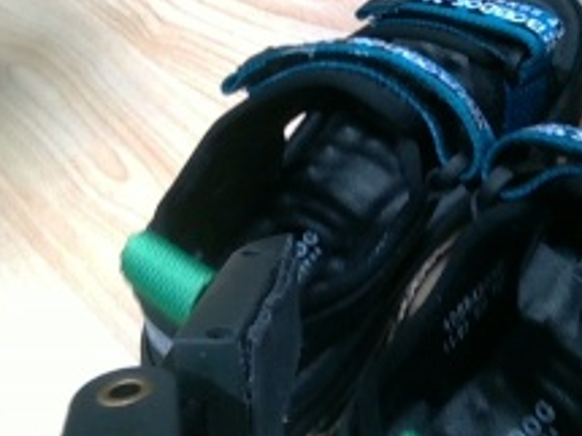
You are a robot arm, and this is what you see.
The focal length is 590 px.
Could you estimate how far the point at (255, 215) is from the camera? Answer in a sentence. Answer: Looking through the camera, the point at (255, 215) is about 181mm away.
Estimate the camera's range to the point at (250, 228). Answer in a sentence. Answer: Relative to the camera, the point at (250, 228) sits at a depth of 180mm.
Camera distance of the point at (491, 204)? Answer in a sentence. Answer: The point at (491, 204) lies at roughly 131mm from the camera.
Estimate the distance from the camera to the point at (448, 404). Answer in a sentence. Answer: From where the picture was taken, the point at (448, 404) is about 135mm away.
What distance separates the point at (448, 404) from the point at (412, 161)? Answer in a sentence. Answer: The Euclidean distance from the point at (448, 404) to the point at (412, 161) measures 58mm.
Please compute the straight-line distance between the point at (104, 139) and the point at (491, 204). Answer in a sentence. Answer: The 3D distance between the point at (104, 139) and the point at (491, 204) comes to 188mm.
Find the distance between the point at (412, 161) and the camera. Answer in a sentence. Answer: From the lens, the point at (412, 161) is about 132mm away.
